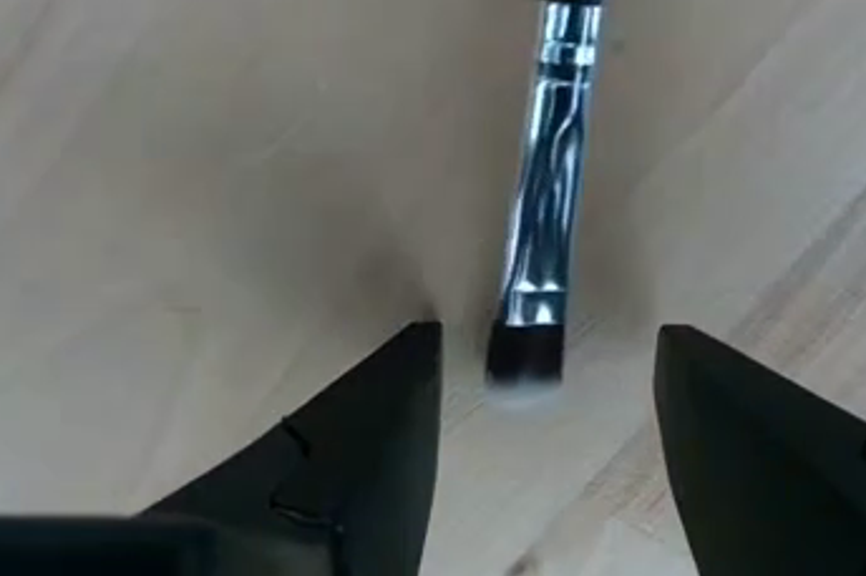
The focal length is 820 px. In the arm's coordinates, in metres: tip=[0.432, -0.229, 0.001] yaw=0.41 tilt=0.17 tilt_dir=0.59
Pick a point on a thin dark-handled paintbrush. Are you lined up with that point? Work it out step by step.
Thin dark-handled paintbrush: at (542, 187)
Where the gripper would land: (546, 358)
Error right in the picture ≈ -0.001 m
Error up in the picture ≈ 0.025 m
Picture right, in the arm's axes = (cos(yaw), sin(yaw)) = (cos(0.41), sin(0.41)) = (0.917, 0.399)
Picture up, in the arm's axes = (-sin(yaw), cos(yaw)) = (-0.399, 0.917)
Move = error right × picture right + error up × picture up = -0.001 × (0.917, 0.399) + 0.025 × (-0.399, 0.917) = (-0.011, 0.023) m
New position = tip + move = (0.432, -0.229) + (-0.011, 0.023) = (0.421, -0.206) m
Distance to move = √((-0.011)² + 0.023²) = 0.025 m
Lined up (within 0.02 m)? 0.025 ≥ 0.02, so no
